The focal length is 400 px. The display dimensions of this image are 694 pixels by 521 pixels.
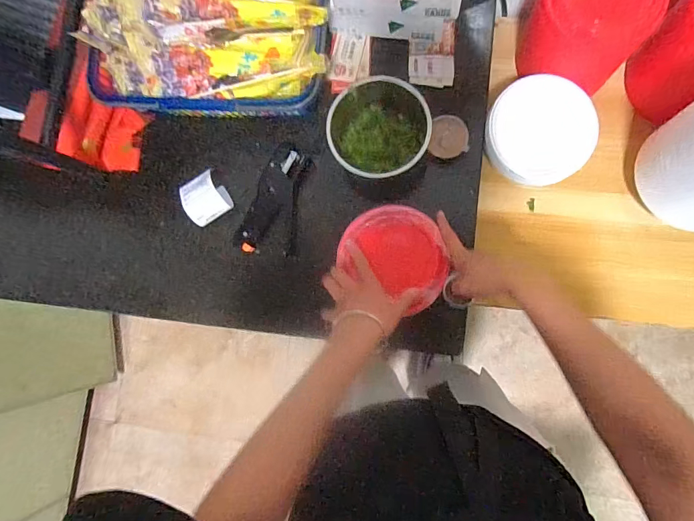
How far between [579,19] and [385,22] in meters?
0.273

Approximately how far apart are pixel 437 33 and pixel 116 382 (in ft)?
4.889

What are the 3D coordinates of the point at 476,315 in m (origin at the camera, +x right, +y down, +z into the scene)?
(0.442, 0.185, 1.334)

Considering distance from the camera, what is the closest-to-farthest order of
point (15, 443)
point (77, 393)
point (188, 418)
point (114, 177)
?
1. point (114, 177)
2. point (15, 443)
3. point (77, 393)
4. point (188, 418)

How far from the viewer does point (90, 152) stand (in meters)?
0.670

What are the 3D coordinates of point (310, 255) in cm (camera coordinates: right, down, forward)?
(-5.6, -0.8, 64.3)

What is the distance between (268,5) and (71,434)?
1.387 meters

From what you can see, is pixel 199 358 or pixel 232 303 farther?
pixel 199 358

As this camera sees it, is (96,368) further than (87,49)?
Yes

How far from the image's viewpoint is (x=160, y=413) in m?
1.472

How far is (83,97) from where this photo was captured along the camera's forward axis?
2.143 feet

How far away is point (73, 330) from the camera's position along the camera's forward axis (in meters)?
1.240

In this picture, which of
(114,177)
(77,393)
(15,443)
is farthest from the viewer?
(77,393)

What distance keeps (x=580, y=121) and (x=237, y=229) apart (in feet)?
1.763

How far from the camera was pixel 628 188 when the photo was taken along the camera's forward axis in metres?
0.617

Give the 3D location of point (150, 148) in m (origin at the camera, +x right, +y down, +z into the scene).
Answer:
(-0.319, -0.183, 0.682)

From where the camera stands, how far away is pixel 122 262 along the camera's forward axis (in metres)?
0.678

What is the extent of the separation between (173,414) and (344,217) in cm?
118.7

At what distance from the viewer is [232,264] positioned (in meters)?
0.643

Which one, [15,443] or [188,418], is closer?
[15,443]

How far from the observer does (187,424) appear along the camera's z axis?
1461mm

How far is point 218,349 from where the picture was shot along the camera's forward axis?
4.735ft

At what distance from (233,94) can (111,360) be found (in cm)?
113.5
